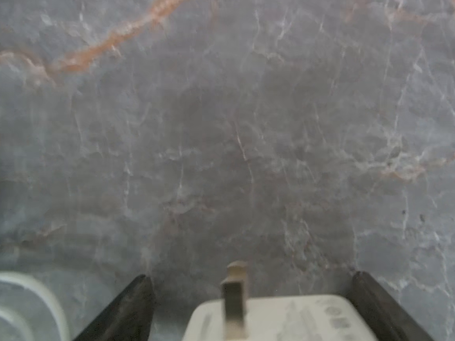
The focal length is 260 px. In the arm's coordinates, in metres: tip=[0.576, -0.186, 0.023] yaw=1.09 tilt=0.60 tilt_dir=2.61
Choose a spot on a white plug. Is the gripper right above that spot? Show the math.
White plug: at (278, 340)
Where the gripper would land: (252, 293)
Offset right in the image ~ 0.006 m
Offset up in the image ~ -0.001 m
Image right, in the arm's axes = (cos(yaw), sin(yaw)) = (cos(1.09), sin(1.09)) = (0.462, 0.887)
Image up, in the arm's axes = (-sin(yaw), cos(yaw)) = (-0.887, 0.462)
Move = offset right * image right + offset up * image up = 0.006 * (0.462, 0.887) + (-0.001) * (-0.887, 0.462) = (0.004, 0.005) m
Goal = tip + move = (0.576, -0.186) + (0.004, 0.005) = (0.580, -0.181) m
Length of the move = sqrt(0.004**2 + 0.005**2) = 0.006 m
Lined up (within 0.02 m)? 0.006 < 0.02, so yes
